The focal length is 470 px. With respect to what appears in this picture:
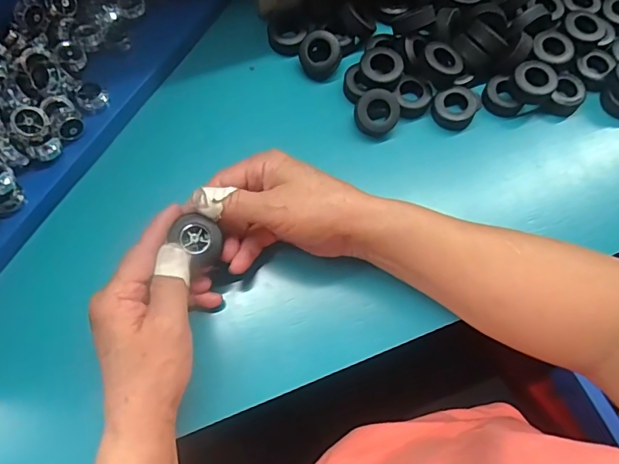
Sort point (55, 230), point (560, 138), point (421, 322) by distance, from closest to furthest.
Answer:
1. point (421, 322)
2. point (55, 230)
3. point (560, 138)

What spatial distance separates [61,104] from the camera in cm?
37.9

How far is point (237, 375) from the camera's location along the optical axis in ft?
1.13

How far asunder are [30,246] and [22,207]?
33 millimetres

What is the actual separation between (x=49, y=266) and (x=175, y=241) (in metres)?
0.14

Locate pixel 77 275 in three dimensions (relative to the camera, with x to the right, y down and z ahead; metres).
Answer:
(-0.205, 0.039, 0.417)

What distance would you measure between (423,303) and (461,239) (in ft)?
0.22

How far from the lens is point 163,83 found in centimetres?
43.0

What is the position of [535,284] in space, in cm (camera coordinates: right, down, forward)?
(14.4, 3.4, 30.1)

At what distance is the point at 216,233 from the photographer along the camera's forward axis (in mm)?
329

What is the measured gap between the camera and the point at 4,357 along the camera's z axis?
393mm

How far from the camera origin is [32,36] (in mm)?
394

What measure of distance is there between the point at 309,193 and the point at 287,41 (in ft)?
0.66

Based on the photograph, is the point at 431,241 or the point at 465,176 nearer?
the point at 431,241

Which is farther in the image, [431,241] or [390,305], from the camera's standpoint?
[390,305]

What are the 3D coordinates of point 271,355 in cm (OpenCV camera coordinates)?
(-2.8, 9.2, 35.2)

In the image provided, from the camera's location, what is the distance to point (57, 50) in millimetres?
402

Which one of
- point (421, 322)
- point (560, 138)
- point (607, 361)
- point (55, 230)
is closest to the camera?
point (607, 361)

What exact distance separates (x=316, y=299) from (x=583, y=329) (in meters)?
0.18

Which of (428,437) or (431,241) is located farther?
(428,437)

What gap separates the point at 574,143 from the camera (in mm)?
426

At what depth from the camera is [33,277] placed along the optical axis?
38.7 centimetres

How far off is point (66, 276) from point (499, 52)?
0.43m
